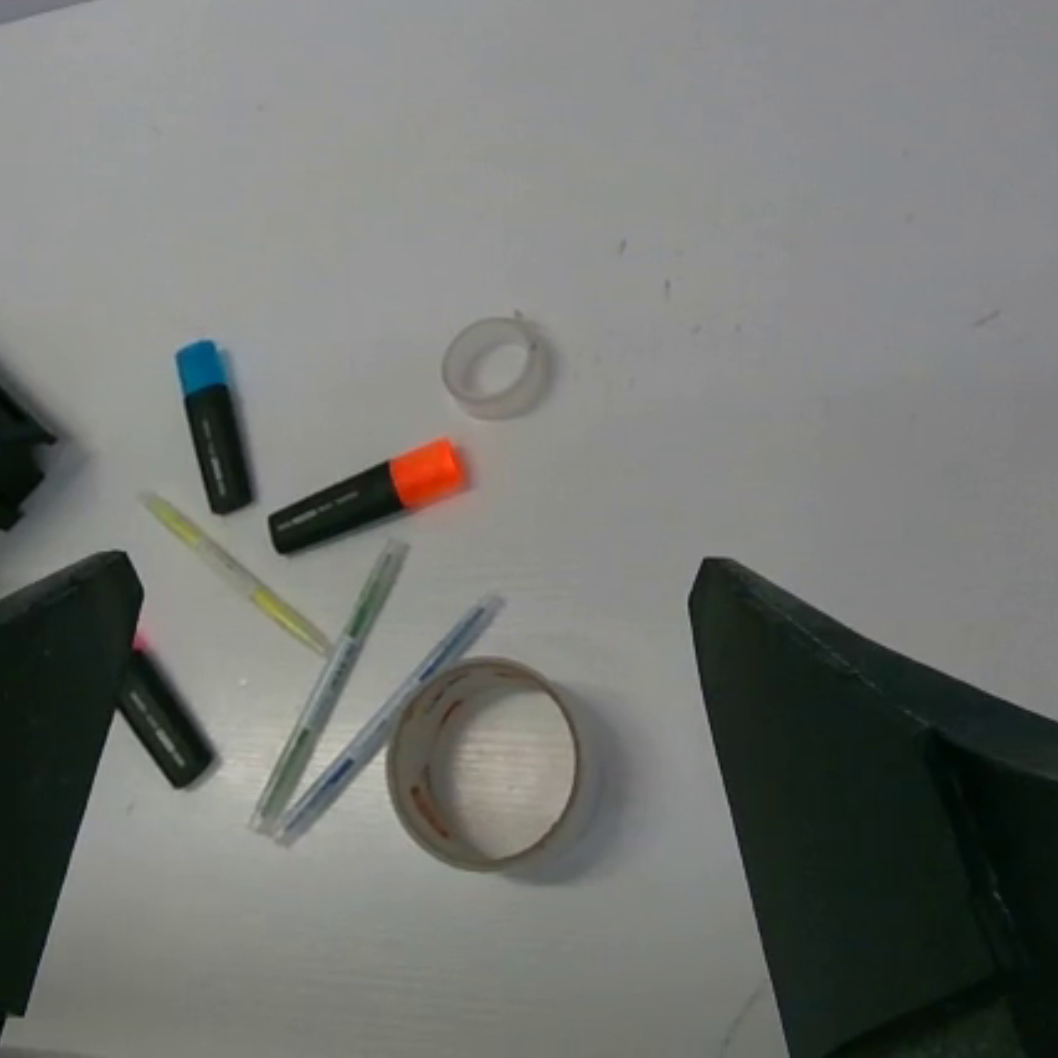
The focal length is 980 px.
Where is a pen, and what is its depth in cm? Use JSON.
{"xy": [371, 597], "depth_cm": 48.3}
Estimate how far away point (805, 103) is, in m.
0.519
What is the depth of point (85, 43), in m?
0.725
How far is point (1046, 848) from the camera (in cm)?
6.1
